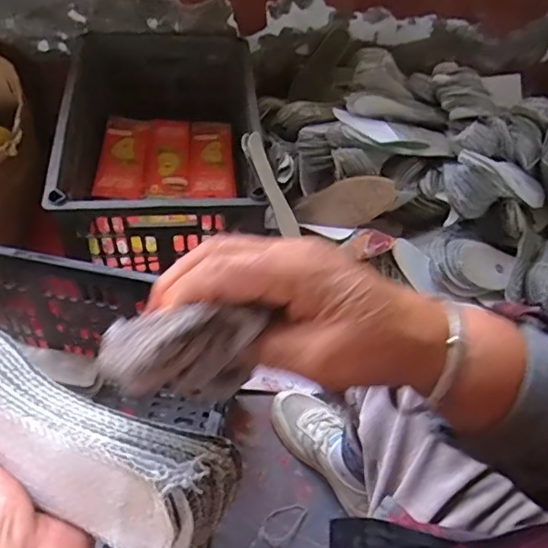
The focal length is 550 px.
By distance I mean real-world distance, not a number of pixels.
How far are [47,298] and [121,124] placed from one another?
0.591 m

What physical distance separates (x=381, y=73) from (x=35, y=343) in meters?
0.763

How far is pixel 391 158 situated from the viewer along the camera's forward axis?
993 mm

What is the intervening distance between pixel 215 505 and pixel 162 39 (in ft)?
3.700

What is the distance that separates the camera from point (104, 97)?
4.046ft

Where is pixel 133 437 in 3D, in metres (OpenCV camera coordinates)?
(-0.073, 0.085, 0.287)

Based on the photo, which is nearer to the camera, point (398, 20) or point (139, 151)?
point (139, 151)

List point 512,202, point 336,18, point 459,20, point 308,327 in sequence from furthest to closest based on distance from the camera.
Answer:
1. point 459,20
2. point 336,18
3. point 512,202
4. point 308,327

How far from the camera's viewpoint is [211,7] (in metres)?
1.178

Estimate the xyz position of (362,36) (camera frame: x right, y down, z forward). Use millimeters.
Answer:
(219, -588, 1362)

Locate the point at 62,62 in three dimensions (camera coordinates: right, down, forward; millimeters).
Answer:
(-443, -445, 1154)

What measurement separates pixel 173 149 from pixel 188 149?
36 millimetres

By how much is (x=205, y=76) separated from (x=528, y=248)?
2.625 feet

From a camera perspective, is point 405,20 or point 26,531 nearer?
point 26,531

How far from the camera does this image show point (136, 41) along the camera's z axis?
118.2cm

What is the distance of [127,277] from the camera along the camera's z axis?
2.460 ft

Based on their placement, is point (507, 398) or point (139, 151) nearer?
point (507, 398)

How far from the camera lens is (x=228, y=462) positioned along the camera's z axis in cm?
29.6

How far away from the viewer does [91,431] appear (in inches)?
11.22

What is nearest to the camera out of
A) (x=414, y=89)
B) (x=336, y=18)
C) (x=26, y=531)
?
(x=26, y=531)

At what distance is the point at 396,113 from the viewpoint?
3.318 ft

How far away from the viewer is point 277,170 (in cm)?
100.3

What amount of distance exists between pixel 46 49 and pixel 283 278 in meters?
1.108
